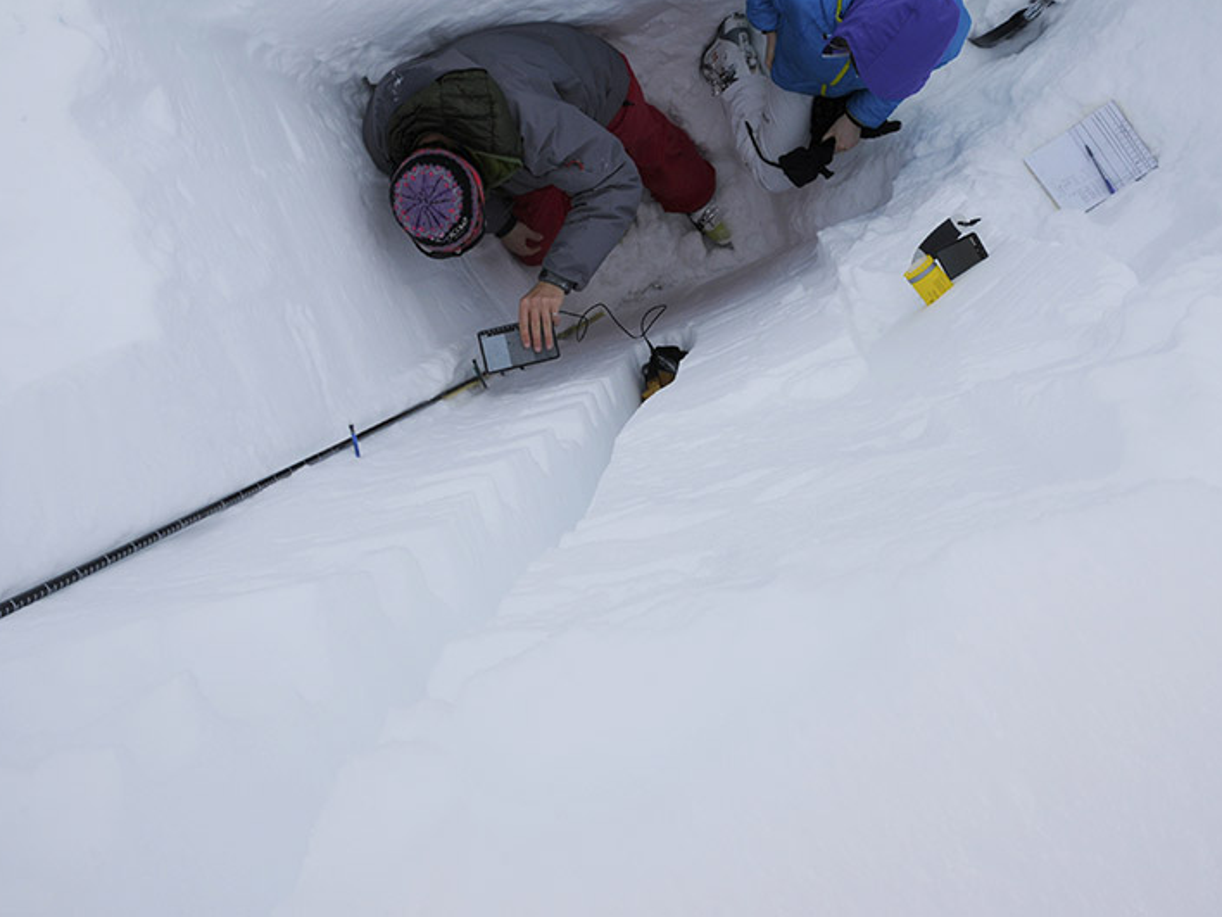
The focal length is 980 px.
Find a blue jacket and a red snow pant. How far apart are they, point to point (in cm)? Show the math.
Blue jacket: pixel (822, 4), depth ~ 209.9 cm
Red snow pant: pixel (649, 159), depth ~ 292.4 cm
Gap in the image plane ~ 37.2 cm
Depth gap = 292.4 - 209.9 = 82.5 cm
Total distance = sqrt(gap in the image plane**2 + depth gap**2) = sqrt(37.2**2 + 82.5**2) = 90.5 cm
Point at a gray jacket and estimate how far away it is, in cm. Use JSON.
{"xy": [535, 130], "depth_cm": 210.6}
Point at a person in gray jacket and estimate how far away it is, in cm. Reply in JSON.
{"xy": [532, 154], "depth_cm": 214.3}
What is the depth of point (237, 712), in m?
1.130
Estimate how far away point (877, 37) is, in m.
1.938
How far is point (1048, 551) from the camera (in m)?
1.025
